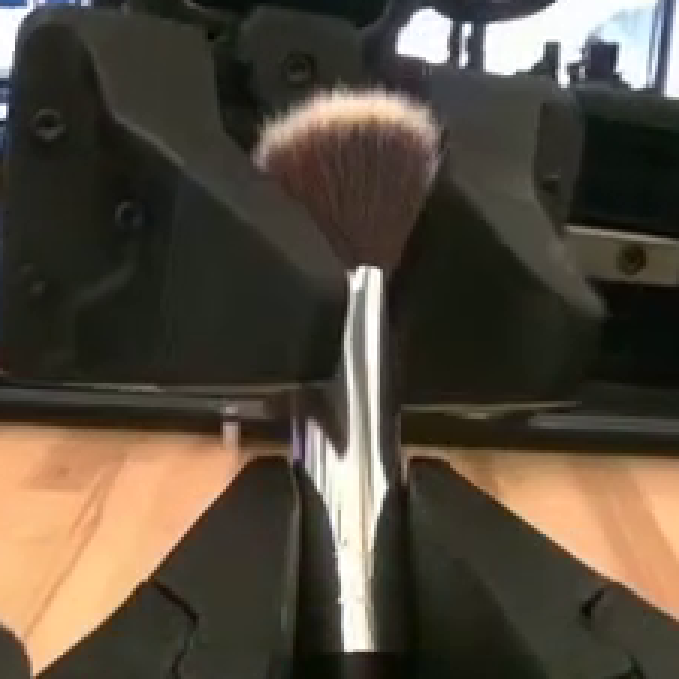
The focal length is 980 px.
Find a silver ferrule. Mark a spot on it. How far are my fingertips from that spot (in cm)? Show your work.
Where the fingertips would meet: at (353, 509), depth ≈ 11.0 cm
Silver ferrule: at (348, 451), depth ≈ 10.4 cm
Forward = object depth - fingertip depth = 10.4 - 11.0 = -0.6 cm
Right of the fingertips ≈ -0.1 cm
Down from the fingertips ≈ -0.7 cm
Straight-line distance = sqrt(forward^2 + right^2 + down^2) = sqrt((-0.6)^2 + (-0.1)^2 + (-0.7)^2) = 0.9 cm
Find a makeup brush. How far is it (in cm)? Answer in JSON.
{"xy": [348, 149], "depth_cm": 12.9}
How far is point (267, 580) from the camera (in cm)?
7.5
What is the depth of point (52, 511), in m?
0.602
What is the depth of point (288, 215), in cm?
12.3
